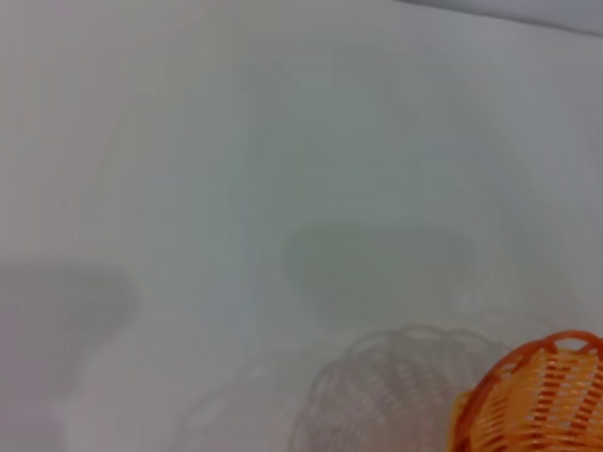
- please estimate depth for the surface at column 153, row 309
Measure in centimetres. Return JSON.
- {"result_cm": 23}
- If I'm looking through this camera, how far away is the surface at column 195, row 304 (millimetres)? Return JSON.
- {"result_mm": 241}
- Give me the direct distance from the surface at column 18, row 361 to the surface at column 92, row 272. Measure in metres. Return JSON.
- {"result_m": 0.04}
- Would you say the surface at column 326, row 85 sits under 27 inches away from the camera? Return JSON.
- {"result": true}
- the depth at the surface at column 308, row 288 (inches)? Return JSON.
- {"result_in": 11}
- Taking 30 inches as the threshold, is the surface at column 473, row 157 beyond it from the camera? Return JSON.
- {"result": false}
